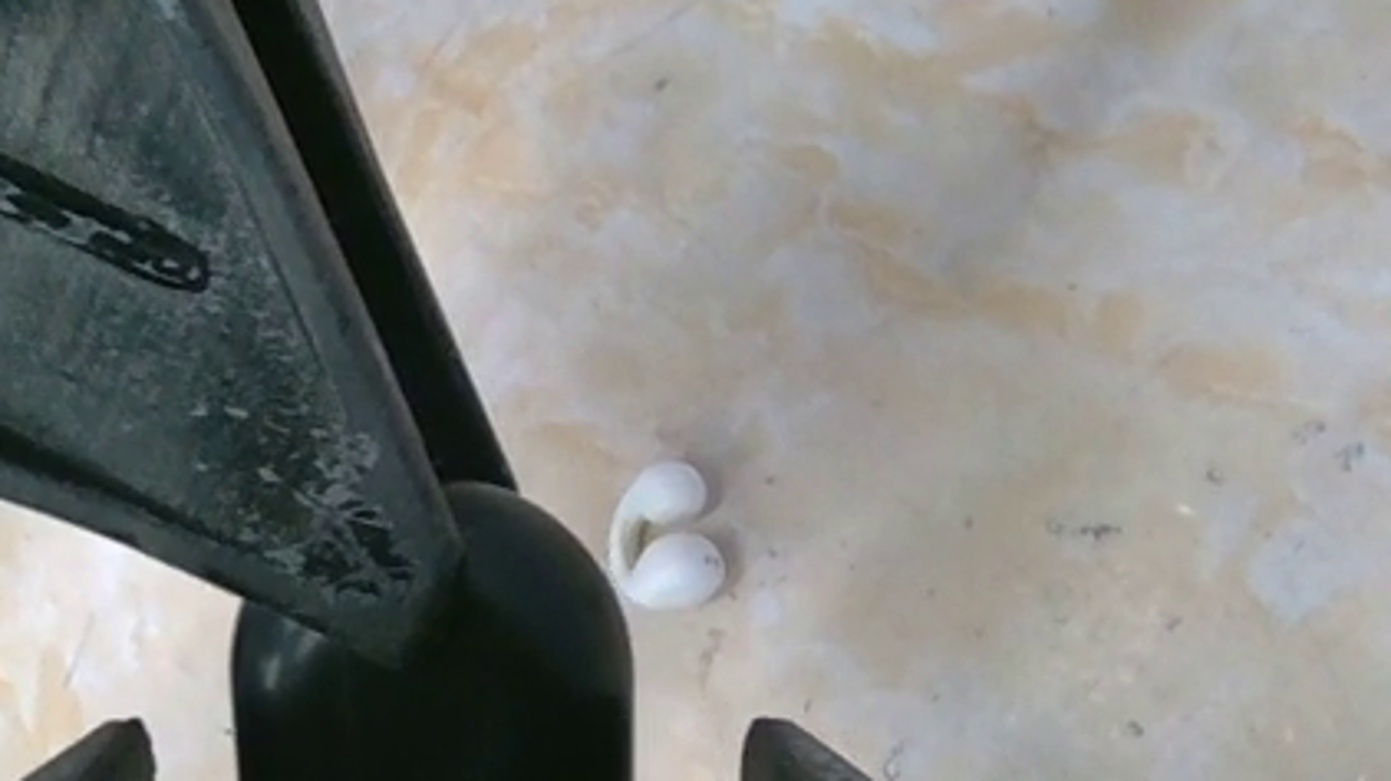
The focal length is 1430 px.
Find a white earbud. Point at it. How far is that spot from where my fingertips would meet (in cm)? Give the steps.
Where the fingertips would meet: pixel (450, 751), depth ≈ 14.9 cm
White earbud: pixel (667, 575), depth ≈ 26.2 cm
Ahead = object depth − fingertip depth = 26.2 − 14.9 = 11.3 cm
Right of the fingertips ≈ 3.7 cm
Down from the fingertips ≈ -1.7 cm
Distance = √(ahead² + right² + down²) = √(11.3² + 3.7² + (-1.7)²) = 12.0 cm
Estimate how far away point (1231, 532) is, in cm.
23.1
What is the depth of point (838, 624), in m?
0.259
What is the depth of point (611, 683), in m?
0.135
